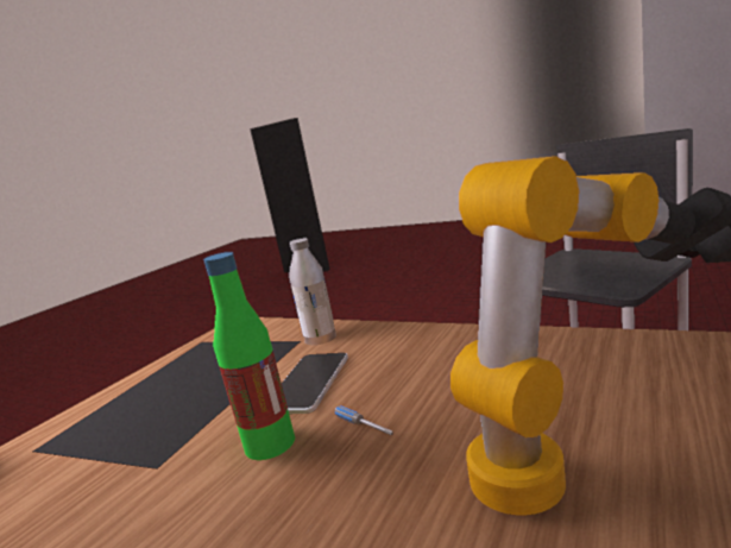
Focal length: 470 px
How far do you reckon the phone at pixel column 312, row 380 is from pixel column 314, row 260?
21.7 centimeters
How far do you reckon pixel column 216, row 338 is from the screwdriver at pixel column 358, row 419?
18.9 centimeters
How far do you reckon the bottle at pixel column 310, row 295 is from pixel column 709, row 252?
56.5 centimeters
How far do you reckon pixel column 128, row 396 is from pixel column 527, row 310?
66.1 centimeters
